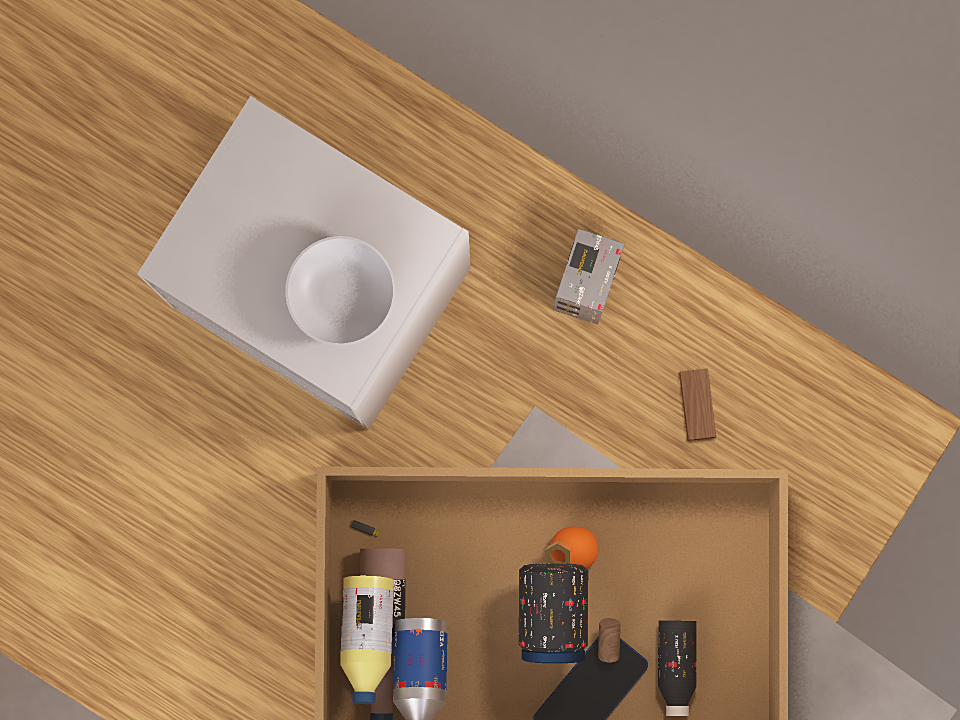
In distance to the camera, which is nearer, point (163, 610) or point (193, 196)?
point (193, 196)

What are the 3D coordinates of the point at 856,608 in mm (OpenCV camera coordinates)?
(582, 384, 5379)

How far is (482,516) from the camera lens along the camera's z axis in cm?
459.1

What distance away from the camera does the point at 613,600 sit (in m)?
4.582

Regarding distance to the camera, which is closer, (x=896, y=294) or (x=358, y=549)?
(x=358, y=549)

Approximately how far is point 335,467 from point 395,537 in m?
0.201

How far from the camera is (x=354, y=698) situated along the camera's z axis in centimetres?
445.4

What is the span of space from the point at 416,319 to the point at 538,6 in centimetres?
133.6

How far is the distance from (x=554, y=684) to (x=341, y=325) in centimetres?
67.7

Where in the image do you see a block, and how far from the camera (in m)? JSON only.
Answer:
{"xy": [697, 404], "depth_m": 4.574}

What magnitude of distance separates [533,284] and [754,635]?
1.798 ft

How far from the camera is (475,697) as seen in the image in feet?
15.005

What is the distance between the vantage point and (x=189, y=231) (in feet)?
13.707

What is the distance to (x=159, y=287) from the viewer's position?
4173mm

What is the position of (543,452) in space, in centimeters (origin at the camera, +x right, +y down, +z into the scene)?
(8.4, 12.2, 460.0)

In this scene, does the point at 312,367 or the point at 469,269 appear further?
the point at 469,269

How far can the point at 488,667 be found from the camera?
4576 millimetres

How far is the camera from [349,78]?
4639mm

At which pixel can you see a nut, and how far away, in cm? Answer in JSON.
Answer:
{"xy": [561, 547], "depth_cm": 450.8}
